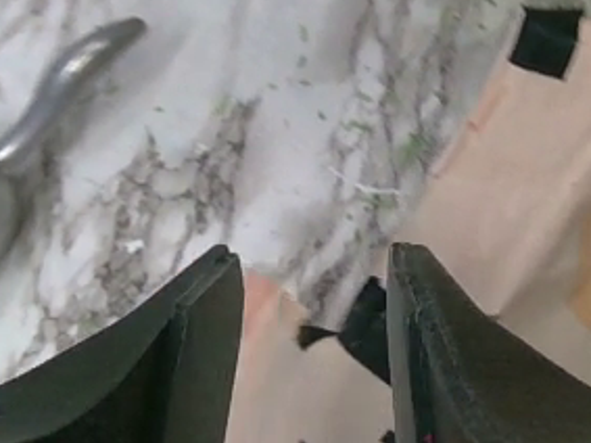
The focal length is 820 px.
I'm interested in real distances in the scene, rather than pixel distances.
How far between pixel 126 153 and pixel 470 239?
251 millimetres

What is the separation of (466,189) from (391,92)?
0.603 ft

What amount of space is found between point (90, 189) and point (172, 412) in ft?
1.071

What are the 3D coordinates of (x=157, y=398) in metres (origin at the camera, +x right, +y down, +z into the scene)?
(-0.014, 0.018, 0.089)

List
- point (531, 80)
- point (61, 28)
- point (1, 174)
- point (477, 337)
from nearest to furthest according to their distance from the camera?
point (477, 337) → point (531, 80) → point (1, 174) → point (61, 28)

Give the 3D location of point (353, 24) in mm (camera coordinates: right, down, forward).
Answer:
(28, -93, 381)

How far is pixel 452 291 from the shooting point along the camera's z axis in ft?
0.376

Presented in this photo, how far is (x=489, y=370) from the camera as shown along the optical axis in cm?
8.7

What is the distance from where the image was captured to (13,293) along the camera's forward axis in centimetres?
41.1

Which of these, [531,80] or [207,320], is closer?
[207,320]

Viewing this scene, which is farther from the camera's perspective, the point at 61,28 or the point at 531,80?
the point at 61,28

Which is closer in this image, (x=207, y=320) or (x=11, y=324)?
(x=207, y=320)

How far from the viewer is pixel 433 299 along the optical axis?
0.364ft

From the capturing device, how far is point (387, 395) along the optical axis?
0.191 meters

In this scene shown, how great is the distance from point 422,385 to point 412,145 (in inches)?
10.79

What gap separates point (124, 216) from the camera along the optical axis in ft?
1.312

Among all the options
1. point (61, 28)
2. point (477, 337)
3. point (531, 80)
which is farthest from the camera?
point (61, 28)

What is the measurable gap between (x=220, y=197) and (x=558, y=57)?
0.210 metres

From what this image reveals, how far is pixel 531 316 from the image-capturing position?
19.7 cm

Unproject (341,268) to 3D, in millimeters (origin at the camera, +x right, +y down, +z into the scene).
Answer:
(21, 20, 364)

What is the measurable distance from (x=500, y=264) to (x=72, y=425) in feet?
0.428

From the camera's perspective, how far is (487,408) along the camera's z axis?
0.075 metres

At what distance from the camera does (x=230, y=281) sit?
138 mm
